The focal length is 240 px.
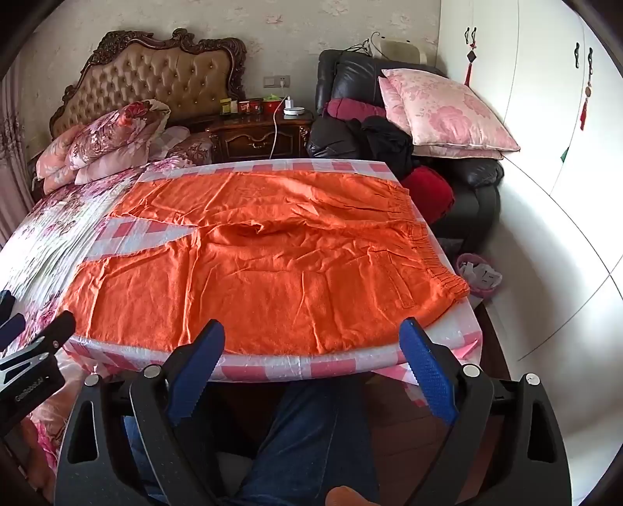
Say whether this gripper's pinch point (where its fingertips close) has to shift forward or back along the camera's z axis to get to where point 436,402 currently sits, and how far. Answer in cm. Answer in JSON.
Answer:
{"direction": "back", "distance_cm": 6.2}

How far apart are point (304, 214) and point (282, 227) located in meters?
0.054

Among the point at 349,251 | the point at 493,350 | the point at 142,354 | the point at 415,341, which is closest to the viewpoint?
the point at 415,341

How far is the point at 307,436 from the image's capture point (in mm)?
272

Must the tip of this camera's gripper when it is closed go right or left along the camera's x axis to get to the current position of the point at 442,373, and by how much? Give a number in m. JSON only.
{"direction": "right", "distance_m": 0.044}

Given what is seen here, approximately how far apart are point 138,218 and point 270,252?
39.3cm

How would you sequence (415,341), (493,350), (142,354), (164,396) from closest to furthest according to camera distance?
(164,396) → (415,341) → (142,354) → (493,350)

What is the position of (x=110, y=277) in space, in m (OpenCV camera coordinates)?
(-0.396, 0.036, 0.348)

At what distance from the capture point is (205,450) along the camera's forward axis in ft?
0.868

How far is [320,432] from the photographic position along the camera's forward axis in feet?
0.916

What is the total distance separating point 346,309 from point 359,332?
45 millimetres

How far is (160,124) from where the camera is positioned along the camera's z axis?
44.27 inches

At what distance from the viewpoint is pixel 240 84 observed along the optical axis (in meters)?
1.238

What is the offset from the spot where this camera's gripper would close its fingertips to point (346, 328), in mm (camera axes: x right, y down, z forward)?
(43, 53, 170)

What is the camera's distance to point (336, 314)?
12.65 inches

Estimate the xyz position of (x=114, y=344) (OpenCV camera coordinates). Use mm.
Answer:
(-312, 134, 265)

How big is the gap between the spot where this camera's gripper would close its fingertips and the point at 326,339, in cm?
17.0

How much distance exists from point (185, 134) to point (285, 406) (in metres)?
1.655

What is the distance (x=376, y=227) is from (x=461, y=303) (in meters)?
0.201

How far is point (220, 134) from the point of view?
1109mm

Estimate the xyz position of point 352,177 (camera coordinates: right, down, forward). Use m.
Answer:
(0.100, -0.203, 0.568)

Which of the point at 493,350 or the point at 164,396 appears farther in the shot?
the point at 493,350

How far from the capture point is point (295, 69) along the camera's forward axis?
121.3 cm

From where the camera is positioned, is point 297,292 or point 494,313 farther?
point 494,313

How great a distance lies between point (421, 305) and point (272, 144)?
1160 millimetres

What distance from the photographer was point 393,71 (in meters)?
0.852
